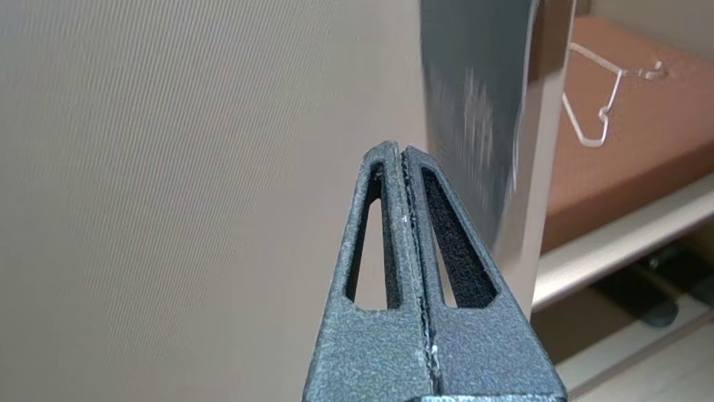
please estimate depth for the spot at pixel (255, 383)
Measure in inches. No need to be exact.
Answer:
Looks like 13 inches.
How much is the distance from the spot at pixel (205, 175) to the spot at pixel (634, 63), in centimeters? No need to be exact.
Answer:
They're about 91 centimeters apart.
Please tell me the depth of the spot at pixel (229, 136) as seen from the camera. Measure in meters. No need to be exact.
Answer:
Close to 0.23 meters.
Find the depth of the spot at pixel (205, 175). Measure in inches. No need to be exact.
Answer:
About 9 inches from the camera.
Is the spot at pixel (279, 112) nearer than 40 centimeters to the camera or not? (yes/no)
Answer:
Yes
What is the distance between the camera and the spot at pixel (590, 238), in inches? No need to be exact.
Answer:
I'd estimate 29 inches.
